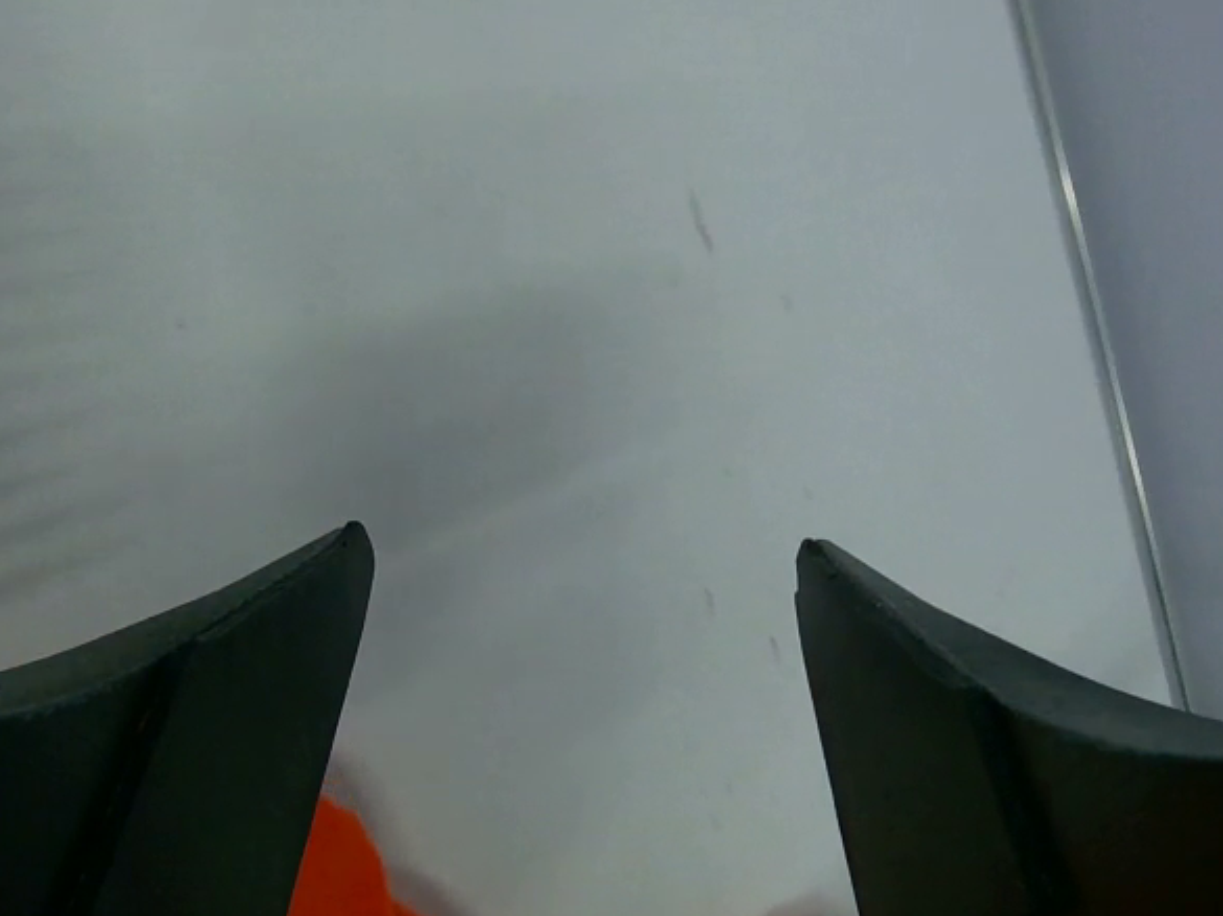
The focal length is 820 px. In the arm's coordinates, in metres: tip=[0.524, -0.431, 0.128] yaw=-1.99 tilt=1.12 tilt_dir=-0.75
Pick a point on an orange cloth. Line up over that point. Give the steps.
Orange cloth: at (345, 910)
Going straight down, the gripper lands at: (403, 554)
Offset right in the image ~ -0.016 m
Offset up in the image ~ -0.087 m
Image right, in the arm's axes = (cos(yaw), sin(yaw)) = (cos(-1.99), sin(-1.99)) = (-0.407, -0.913)
Image up, in the arm's axes = (-sin(yaw), cos(yaw)) = (0.913, -0.407)
Move = offset right * image right + offset up * image up = -0.016 * (-0.407, -0.913) + (-0.087) * (0.913, -0.407) = (-0.073, 0.050) m
Target = tip + move = (0.524, -0.431) + (-0.073, 0.050) = (0.451, -0.381) m
Length of the move = sqrt((-0.073)**2 + 0.050**2) = 0.088 m
Lined up before moving (within 0.02 m)? 0.088 >= 0.02, so no
